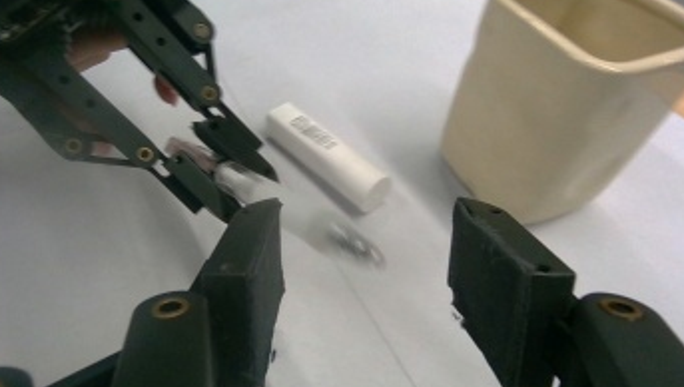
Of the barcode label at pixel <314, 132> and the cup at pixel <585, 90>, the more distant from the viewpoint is the barcode label.
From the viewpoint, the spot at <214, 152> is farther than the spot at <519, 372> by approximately 9.5 cm.
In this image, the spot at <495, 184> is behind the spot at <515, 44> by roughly 3.9 cm.
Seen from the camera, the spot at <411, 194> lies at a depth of 26.2 cm.
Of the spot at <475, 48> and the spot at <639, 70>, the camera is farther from the spot at <475, 48>.
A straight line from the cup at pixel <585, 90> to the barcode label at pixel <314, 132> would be 14.1 cm long.
